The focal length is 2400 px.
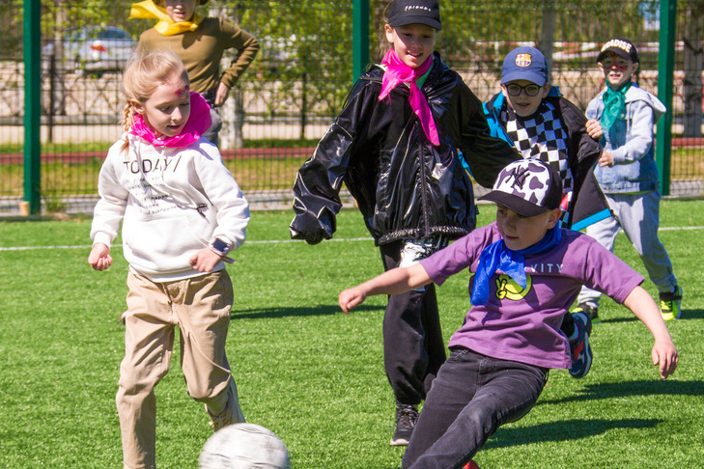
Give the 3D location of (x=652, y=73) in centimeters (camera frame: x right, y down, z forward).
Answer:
(389, -208, 3106)

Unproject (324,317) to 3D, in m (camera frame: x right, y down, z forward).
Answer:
(-0.19, 0.59, 16.94)

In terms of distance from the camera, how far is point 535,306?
8672 mm

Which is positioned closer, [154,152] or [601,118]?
[154,152]

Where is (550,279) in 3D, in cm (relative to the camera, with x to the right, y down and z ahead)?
(72, 16, 867)

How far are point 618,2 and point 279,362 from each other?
17.2m

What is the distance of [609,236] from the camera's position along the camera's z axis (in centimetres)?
1631

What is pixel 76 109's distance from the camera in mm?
28026

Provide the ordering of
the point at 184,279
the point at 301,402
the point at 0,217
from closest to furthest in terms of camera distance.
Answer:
the point at 184,279 < the point at 301,402 < the point at 0,217

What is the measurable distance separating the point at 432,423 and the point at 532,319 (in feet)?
1.71

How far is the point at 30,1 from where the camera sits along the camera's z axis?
2729 centimetres

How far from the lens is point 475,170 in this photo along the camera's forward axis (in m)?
11.7

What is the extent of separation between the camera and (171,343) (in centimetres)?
965

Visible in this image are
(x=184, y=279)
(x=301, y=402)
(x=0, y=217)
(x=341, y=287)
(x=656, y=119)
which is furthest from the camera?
(x=0, y=217)

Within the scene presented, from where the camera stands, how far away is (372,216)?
36.9ft

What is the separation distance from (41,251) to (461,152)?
12.0 metres

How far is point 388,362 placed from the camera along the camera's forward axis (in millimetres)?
11081

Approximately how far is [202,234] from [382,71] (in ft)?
6.17

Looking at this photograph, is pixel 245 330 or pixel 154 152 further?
pixel 245 330

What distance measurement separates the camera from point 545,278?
28.5 ft

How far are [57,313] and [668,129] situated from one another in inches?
588

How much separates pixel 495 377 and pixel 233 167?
21.0m
